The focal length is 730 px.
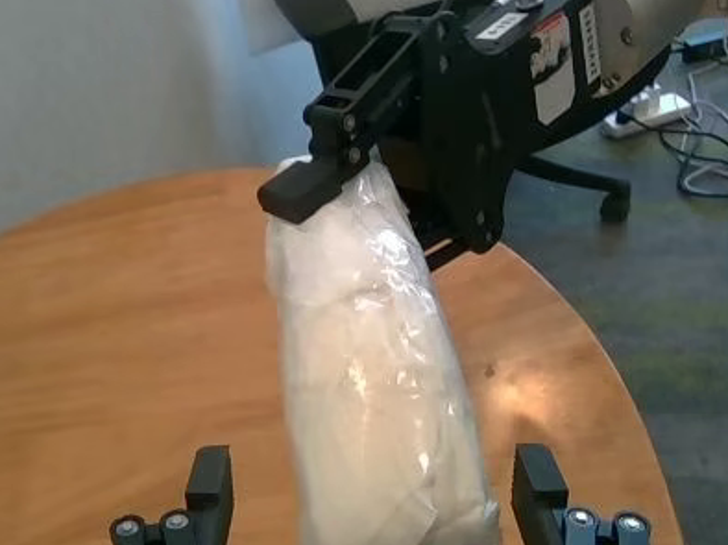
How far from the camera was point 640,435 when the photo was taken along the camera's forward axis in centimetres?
37.8

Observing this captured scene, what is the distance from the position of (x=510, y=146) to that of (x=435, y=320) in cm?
10.1

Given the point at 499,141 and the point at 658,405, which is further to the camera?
the point at 658,405

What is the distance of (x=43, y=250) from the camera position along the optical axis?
560mm

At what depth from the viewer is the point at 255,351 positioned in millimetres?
457

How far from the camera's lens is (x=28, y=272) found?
1.789ft

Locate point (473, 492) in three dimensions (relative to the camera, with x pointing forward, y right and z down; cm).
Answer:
(16.4, 2.4, 4.9)

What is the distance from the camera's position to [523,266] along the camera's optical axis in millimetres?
469

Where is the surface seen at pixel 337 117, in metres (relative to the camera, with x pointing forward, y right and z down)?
(0.208, -0.008, -0.045)

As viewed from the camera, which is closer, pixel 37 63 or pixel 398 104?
pixel 398 104

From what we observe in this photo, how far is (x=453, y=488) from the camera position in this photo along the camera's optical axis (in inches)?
6.36

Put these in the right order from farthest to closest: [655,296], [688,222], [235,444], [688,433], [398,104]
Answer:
[688,222]
[655,296]
[688,433]
[235,444]
[398,104]

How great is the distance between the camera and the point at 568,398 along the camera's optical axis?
1.313 feet

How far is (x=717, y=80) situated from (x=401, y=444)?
1925 mm

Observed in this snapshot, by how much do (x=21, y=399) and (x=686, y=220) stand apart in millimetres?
1370

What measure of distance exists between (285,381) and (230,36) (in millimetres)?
1199

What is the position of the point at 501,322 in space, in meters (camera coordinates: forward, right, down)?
(0.442, 0.082, 0.030)

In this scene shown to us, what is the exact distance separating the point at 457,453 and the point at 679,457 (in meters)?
1.136

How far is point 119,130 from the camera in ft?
3.071

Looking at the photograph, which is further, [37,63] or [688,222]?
[688,222]

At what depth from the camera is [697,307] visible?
135.2 cm

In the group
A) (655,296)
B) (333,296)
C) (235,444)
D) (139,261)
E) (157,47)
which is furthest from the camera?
(655,296)

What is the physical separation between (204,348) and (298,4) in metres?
0.813
